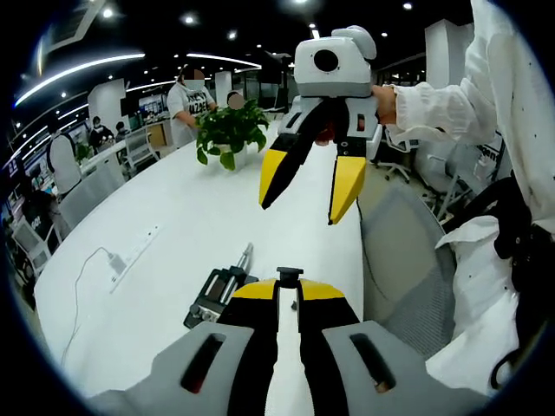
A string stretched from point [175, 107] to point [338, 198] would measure 166.3 cm.
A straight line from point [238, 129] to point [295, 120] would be 59.1 cm long.
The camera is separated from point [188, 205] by 58.6 cm.
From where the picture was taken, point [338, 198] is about 11.7 cm away.
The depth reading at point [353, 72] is 12.7 cm.
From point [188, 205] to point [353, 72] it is 62.4 cm.
